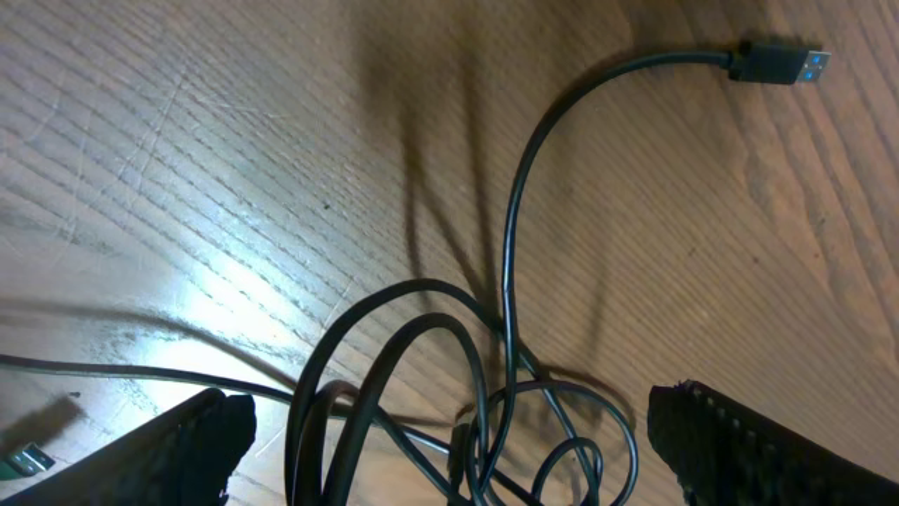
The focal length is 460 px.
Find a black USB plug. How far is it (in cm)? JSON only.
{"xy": [773, 63], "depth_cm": 18.6}
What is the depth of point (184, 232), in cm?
16.8
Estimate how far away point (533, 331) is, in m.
0.214
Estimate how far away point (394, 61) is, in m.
0.160
